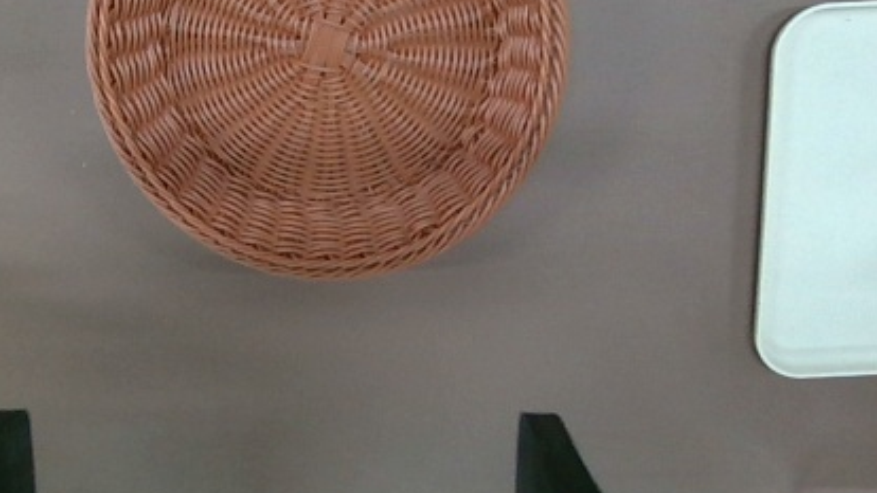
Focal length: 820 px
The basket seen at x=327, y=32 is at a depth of 54.0 cm.
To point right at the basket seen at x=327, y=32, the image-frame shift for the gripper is up.
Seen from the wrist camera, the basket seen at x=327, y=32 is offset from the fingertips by 0.4 cm right.
